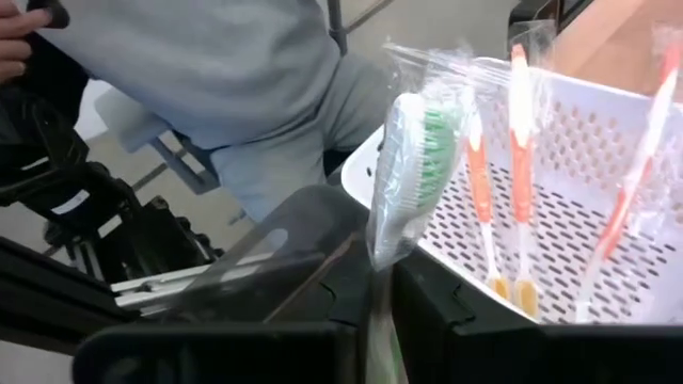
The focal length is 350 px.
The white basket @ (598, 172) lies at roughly 9.2 inches from the camera.
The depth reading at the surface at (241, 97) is 27.1 inches.
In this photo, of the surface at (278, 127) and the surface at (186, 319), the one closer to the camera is the surface at (186, 319).
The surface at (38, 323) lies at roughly 5.9 inches from the camera.
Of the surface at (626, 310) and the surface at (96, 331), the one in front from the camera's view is the surface at (96, 331).
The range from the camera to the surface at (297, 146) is 30.6 inches.
